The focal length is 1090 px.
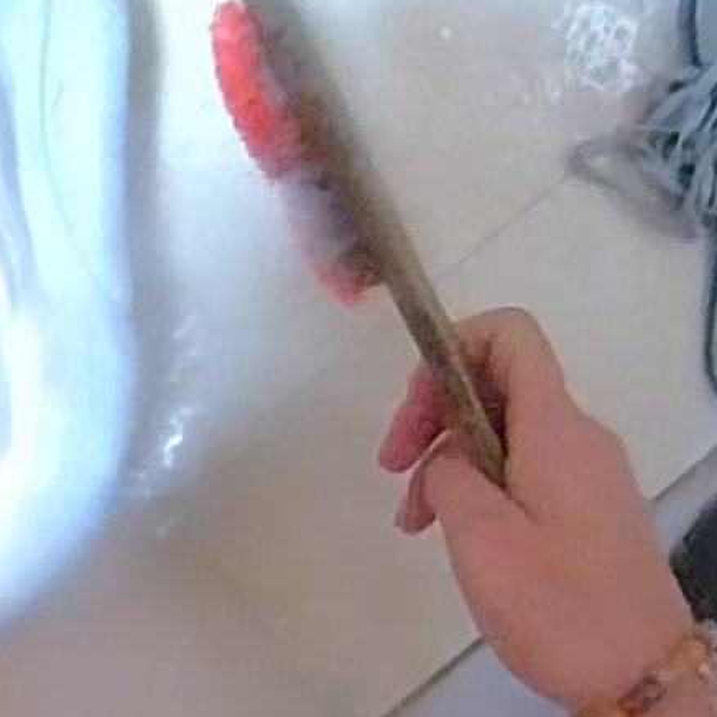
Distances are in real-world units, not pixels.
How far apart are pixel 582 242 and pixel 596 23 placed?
9.4 centimetres

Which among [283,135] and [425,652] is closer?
[283,135]

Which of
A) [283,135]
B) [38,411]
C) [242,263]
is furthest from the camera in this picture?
[242,263]

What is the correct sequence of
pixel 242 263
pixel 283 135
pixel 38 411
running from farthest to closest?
pixel 242 263
pixel 38 411
pixel 283 135

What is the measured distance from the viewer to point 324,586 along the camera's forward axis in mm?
464

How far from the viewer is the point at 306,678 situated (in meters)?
0.471

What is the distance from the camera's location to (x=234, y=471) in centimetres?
46.2

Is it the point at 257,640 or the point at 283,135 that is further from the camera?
the point at 257,640

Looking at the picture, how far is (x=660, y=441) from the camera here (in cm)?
48.0

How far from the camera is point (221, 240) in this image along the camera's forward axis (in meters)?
0.453

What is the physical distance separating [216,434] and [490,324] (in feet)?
0.511

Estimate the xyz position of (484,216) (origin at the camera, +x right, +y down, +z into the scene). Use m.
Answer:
(0.056, -0.063, 0.480)

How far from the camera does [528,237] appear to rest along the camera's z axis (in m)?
0.483

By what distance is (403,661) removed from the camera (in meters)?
0.462

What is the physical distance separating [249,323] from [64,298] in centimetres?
11.2

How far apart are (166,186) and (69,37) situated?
0.095 metres

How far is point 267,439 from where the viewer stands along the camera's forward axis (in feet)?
1.508

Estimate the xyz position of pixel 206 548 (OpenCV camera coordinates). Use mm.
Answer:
(-65, 82, 466)

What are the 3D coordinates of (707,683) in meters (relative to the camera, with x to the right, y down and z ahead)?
(0.097, 0.090, 0.302)

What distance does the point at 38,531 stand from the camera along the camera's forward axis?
1.139 feet

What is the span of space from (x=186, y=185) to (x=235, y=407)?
95 millimetres

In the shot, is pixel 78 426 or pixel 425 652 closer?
pixel 78 426

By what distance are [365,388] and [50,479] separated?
14.7 centimetres
